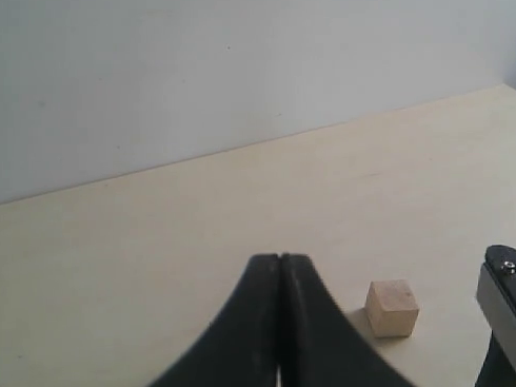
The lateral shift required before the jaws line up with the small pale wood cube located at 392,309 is 10.7 cm to the right.
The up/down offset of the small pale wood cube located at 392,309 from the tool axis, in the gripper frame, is 24.3 cm down.
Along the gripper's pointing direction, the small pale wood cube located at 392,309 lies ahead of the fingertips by 31.6 cm.
